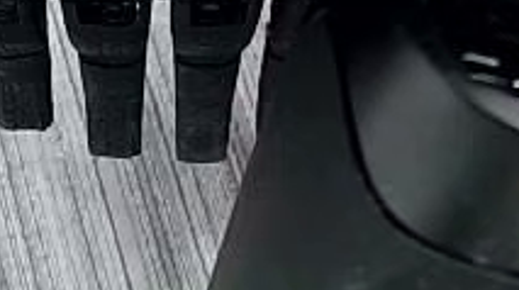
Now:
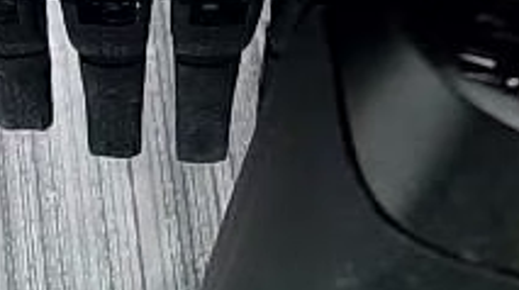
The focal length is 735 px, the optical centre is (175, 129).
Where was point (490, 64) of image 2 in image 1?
on the gripper
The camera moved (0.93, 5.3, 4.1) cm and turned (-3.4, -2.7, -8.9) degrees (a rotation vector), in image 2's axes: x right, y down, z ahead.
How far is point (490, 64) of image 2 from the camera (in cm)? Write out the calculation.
Match in image 1: it moves with the camera, so can't triangulate
Depth by eye ~ 6.3 cm
